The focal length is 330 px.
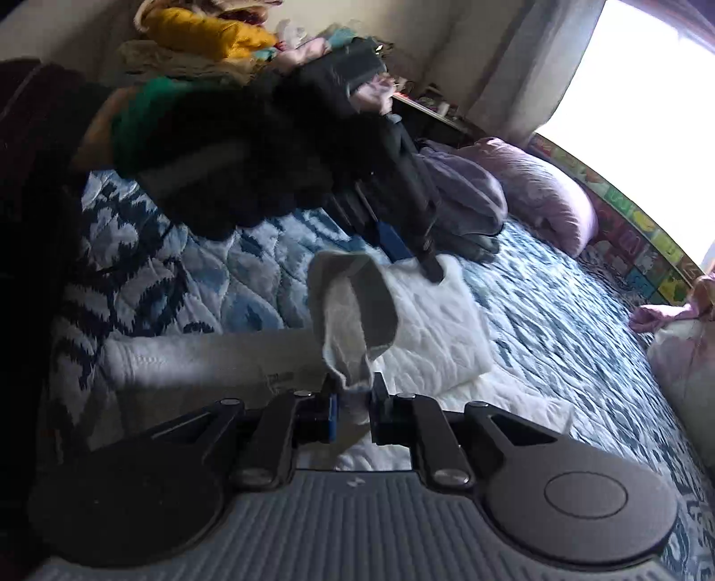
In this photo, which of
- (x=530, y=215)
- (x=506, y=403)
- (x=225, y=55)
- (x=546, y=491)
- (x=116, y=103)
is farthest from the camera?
(x=530, y=215)

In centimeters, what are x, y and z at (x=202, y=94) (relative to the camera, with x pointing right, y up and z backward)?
(-8.9, 12.2, -15.3)

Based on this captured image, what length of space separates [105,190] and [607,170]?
1.968 metres

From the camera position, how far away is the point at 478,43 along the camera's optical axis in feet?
5.082

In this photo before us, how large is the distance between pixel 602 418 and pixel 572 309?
1.138ft

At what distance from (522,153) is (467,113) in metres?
0.671

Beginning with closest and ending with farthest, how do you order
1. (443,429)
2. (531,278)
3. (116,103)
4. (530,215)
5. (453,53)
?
(443,429) < (116,103) < (531,278) < (530,215) < (453,53)

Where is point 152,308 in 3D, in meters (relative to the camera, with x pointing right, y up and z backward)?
(-0.138, -0.004, -0.199)

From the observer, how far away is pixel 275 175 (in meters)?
0.176

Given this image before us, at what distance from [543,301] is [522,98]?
5.058ft

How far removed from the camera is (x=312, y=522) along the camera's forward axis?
47 millimetres

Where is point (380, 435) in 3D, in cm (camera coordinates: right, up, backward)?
(0.8, -3.8, -8.9)

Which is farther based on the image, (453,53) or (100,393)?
(453,53)

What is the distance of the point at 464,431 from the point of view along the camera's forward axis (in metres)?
0.081

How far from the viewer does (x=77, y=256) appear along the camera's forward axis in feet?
0.643

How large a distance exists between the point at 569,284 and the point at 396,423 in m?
0.900

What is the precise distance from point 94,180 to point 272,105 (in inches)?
10.79

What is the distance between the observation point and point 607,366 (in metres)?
0.457

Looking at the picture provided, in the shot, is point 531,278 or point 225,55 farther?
point 531,278

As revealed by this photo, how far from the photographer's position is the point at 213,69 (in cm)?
40.1

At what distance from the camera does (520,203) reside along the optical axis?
112.1 centimetres

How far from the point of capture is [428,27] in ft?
5.402

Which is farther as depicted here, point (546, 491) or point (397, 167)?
point (397, 167)
